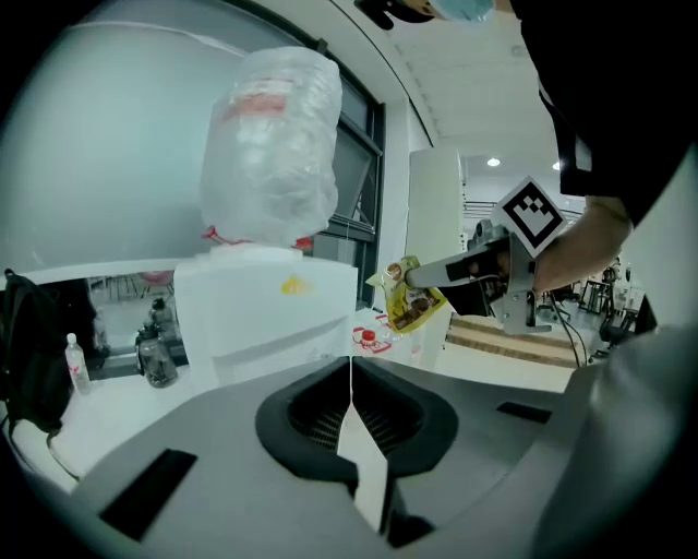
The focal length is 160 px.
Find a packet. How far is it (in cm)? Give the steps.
Location: (410, 307)
Edges: (388, 266), (423, 321)
Span in the image = √((423 - 388)² + (321 - 266)²) = 65 px
True span ≈ 8.1 cm
Distance = focal length · true span / span in the image = 160 · 8.1 / 65 = 19.9 cm
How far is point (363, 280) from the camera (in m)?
1.66
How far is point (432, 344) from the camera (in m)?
1.29
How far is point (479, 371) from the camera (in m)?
1.29
